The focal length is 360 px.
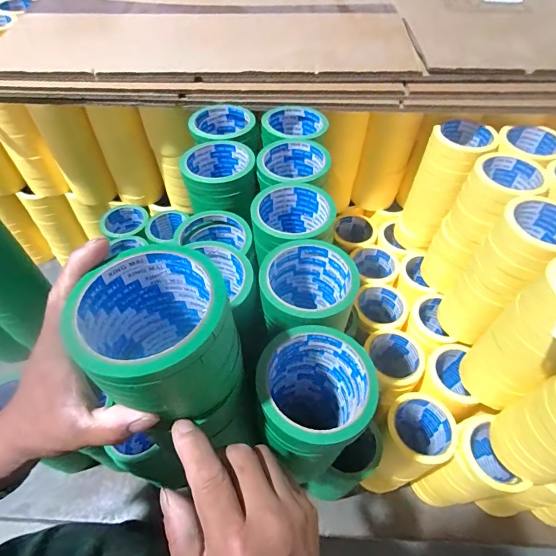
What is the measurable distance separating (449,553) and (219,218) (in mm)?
1388

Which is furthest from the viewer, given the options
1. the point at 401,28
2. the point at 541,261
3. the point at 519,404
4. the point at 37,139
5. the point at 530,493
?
the point at 37,139

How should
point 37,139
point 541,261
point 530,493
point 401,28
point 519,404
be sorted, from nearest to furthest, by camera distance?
point 541,261, point 519,404, point 530,493, point 401,28, point 37,139

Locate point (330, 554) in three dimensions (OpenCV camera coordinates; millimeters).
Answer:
(169, 896, 1162)

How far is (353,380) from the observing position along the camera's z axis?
0.32 meters

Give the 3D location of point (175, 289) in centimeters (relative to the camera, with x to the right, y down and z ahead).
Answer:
(-7.5, 0.8, 26.4)

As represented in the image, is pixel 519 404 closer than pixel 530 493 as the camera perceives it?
Yes

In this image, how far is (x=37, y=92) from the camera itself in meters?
0.54

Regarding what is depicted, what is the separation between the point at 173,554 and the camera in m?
0.22

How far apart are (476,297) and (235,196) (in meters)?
0.38

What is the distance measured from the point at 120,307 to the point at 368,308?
54.8 centimetres

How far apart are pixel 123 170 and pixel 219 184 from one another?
0.35 meters

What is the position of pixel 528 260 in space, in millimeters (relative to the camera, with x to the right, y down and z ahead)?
(299, -20, 429)

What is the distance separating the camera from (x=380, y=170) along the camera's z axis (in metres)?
0.70

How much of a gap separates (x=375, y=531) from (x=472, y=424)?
0.867ft

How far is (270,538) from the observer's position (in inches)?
7.87

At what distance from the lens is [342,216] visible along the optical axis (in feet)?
2.58

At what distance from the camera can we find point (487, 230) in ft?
1.65

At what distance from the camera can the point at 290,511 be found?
0.22 metres

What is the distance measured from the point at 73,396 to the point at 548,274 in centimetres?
47.1

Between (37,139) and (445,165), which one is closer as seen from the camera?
(445,165)

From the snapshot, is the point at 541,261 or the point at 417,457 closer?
the point at 541,261

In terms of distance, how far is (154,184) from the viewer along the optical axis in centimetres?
70.2
